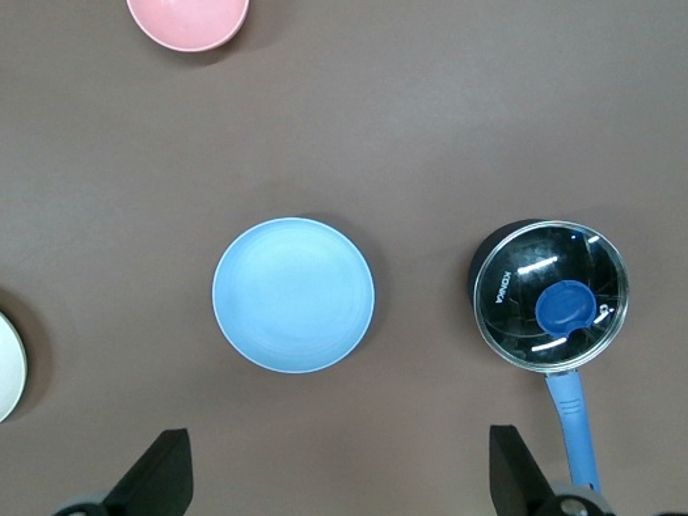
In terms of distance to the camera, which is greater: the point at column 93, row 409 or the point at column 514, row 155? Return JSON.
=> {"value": "point at column 93, row 409"}
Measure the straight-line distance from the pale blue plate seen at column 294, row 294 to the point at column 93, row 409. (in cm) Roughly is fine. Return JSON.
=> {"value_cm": 32}
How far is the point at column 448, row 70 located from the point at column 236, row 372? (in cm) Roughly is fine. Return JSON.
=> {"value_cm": 47}
